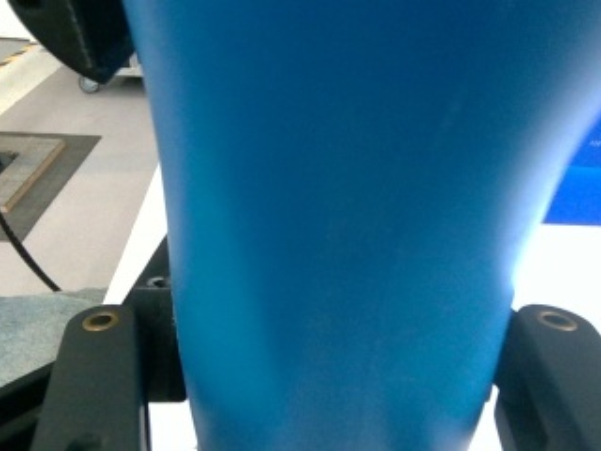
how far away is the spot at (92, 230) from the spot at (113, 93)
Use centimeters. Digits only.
130.4
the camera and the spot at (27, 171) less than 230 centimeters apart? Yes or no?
yes
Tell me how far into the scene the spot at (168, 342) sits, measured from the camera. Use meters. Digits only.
0.079
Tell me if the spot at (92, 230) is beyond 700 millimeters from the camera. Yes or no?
yes
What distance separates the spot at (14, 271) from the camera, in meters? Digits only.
1.262
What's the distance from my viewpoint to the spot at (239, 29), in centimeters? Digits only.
3.9
